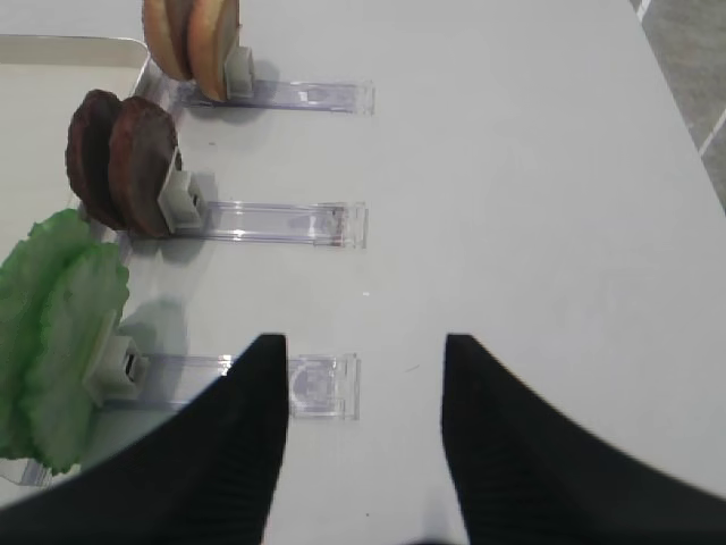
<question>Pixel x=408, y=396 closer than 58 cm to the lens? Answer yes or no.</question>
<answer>Yes.</answer>
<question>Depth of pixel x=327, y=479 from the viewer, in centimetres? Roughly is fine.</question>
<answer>30</answer>
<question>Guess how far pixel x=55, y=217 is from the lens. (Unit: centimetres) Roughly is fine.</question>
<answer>26</answer>
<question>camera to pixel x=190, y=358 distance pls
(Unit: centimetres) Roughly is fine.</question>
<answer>35</answer>
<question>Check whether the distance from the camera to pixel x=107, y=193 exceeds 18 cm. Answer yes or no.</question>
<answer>Yes.</answer>
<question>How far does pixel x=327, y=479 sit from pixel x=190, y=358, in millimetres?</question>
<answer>114</answer>
